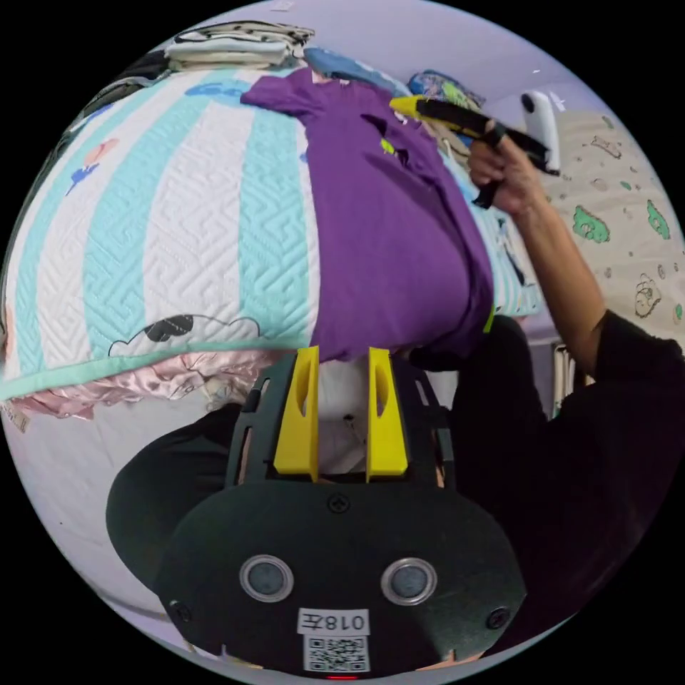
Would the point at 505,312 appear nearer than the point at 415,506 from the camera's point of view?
No

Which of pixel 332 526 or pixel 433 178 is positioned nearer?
pixel 332 526

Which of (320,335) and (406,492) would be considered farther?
(320,335)

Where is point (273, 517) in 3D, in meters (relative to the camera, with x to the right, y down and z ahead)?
(-0.020, 0.047, 0.042)

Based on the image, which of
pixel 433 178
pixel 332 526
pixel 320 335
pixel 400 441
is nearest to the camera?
pixel 332 526

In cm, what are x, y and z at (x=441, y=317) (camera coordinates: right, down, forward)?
(17.8, -5.9, 34.5)

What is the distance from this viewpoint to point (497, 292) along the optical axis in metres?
0.478

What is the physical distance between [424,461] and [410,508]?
0.021m

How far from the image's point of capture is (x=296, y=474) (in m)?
0.061

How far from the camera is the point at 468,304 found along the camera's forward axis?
1.241 feet

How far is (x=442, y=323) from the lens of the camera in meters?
0.356

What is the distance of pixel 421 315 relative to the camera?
1.033 ft

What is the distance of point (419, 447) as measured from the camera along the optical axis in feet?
0.221

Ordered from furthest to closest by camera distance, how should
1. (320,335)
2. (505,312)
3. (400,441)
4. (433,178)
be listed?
1. (505,312)
2. (433,178)
3. (320,335)
4. (400,441)

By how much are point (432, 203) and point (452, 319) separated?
238mm

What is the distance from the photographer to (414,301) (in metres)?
0.293

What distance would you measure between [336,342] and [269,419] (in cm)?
17.0

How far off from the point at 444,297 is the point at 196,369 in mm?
395

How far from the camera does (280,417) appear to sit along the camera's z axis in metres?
0.078

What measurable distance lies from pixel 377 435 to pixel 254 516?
0.051 meters

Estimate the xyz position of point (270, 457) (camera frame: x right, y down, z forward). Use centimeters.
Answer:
(-2.7, 3.9, 6.3)

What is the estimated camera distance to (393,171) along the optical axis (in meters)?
0.272

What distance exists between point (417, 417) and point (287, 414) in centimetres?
5.5
